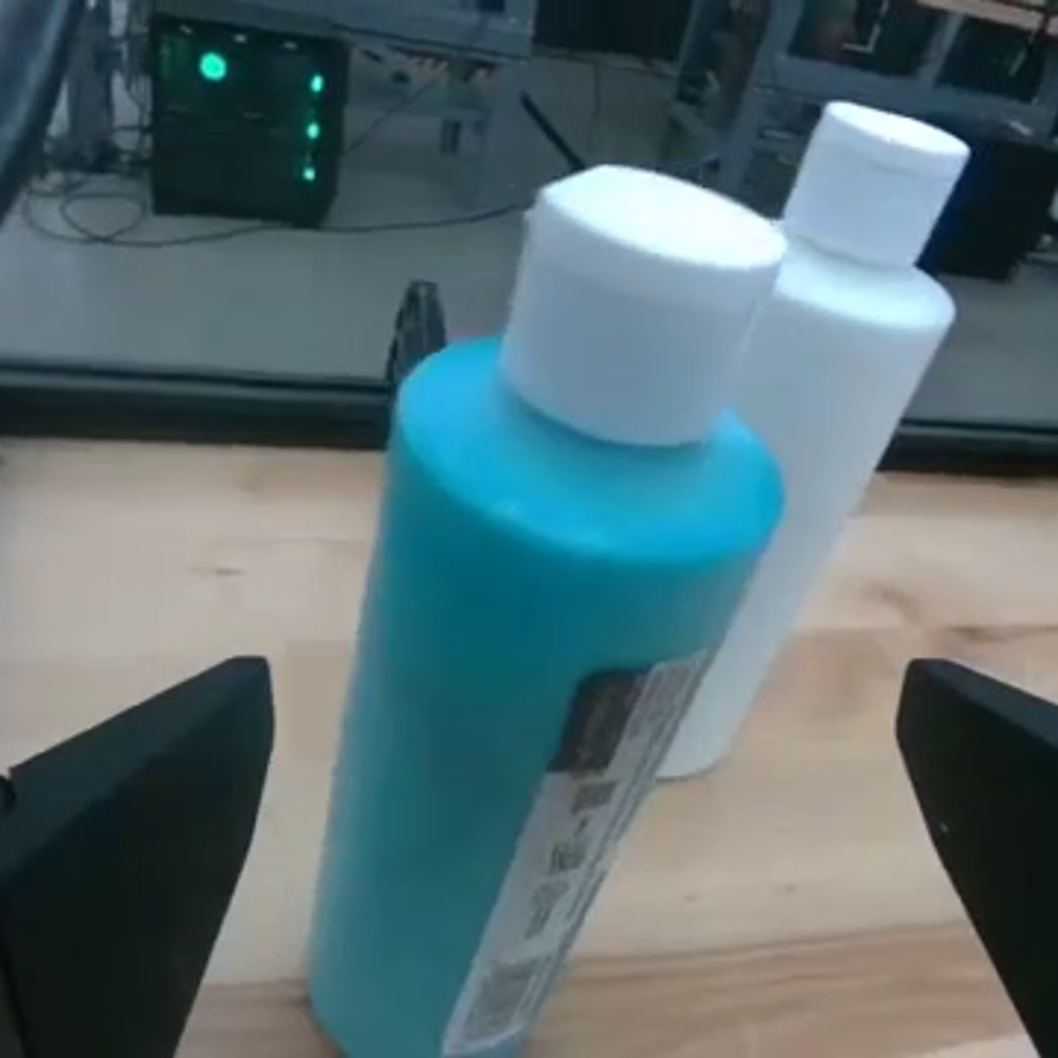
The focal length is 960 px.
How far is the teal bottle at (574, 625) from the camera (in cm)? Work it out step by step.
Actual size ≈ 4.2 cm
Opposite edges: (369, 593), (714, 647)
Size in pixels = sqrt((714 - 369)^2 + (647 - 593)^2) = 349 px
Distance from the camera = focal length * actual size / size in pixels = 960 * 4.2 / 349 = 11.6 cm
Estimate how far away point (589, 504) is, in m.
0.100
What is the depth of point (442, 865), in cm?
13.2
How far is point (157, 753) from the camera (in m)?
0.077
